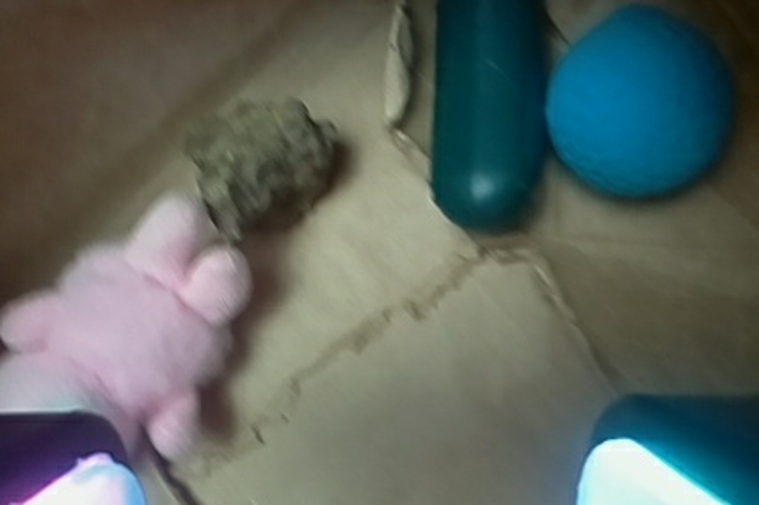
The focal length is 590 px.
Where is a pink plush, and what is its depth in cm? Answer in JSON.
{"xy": [139, 319], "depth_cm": 13.4}
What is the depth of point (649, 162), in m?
0.121
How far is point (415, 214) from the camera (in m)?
0.156
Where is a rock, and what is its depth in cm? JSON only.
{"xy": [265, 160], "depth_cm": 13.8}
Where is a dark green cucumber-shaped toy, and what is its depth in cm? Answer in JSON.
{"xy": [491, 79], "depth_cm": 13.1}
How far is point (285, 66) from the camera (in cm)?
16.8
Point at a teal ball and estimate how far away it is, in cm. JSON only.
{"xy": [642, 104], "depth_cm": 11.8}
